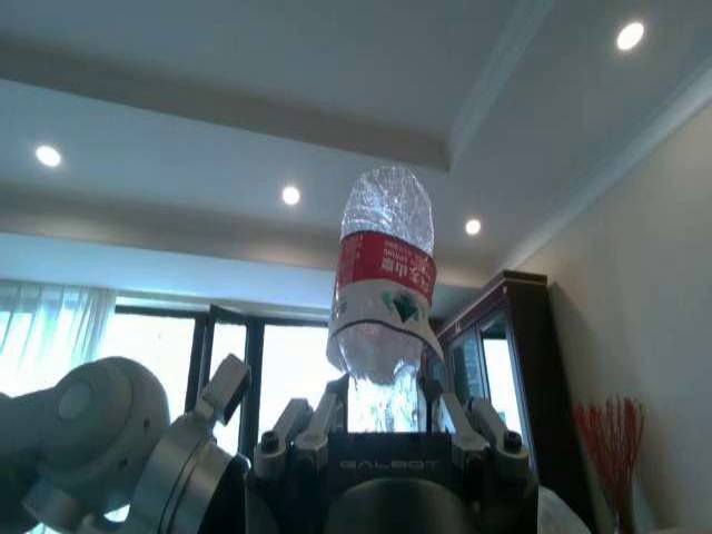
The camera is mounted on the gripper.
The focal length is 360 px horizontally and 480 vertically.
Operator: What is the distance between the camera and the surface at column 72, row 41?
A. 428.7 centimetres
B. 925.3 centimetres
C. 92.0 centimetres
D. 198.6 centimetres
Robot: D
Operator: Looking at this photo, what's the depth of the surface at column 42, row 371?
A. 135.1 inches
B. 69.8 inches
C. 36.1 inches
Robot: A
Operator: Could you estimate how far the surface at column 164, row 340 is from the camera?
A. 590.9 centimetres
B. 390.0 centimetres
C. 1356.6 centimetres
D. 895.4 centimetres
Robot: B
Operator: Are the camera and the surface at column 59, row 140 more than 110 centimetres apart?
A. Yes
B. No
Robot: A
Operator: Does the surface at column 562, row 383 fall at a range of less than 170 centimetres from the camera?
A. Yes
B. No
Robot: B
